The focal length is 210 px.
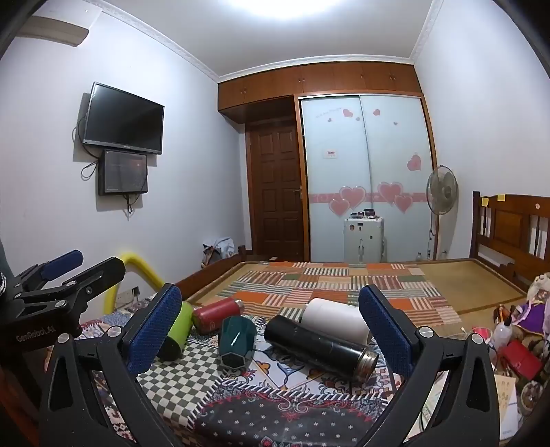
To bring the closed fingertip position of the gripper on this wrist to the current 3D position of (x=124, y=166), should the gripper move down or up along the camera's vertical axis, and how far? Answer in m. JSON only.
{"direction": "up", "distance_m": 0.445}

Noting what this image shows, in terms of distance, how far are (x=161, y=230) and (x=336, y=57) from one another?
2650mm

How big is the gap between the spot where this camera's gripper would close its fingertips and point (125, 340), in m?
0.090

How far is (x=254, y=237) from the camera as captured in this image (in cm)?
320.7

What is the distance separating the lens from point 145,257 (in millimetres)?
1419

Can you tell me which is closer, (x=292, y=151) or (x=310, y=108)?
(x=310, y=108)

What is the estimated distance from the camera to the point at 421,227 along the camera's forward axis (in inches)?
74.18

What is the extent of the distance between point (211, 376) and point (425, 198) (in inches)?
95.85

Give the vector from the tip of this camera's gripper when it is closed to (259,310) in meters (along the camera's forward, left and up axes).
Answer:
(0.758, 0.042, -0.327)

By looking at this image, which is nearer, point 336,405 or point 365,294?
point 365,294

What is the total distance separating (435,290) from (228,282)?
118.5 cm

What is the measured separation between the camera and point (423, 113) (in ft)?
5.467

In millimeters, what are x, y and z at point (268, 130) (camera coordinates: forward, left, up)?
(2900, 1, 1439)

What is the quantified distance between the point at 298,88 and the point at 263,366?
257.1 centimetres

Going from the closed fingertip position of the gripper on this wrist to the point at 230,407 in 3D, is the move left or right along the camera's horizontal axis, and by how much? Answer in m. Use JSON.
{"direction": "left", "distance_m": 0.056}

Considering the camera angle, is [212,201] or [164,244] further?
[212,201]

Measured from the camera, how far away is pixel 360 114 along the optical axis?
6.370 feet

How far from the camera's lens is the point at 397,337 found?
0.223 feet

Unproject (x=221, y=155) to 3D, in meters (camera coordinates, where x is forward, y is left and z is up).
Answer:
(2.536, 0.605, 0.920)

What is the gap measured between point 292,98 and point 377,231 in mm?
1768

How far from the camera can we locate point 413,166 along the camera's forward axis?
6.010 feet

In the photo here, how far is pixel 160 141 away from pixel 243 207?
6.065 feet

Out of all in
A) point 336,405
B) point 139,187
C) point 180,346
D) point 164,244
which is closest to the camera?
point 336,405

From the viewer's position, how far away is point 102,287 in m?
0.102

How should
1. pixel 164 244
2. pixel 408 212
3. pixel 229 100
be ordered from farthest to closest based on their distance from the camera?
pixel 229 100, pixel 408 212, pixel 164 244

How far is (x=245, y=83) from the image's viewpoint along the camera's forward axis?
87.94 inches

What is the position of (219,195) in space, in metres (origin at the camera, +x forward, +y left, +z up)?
(2.518, 0.602, 0.399)
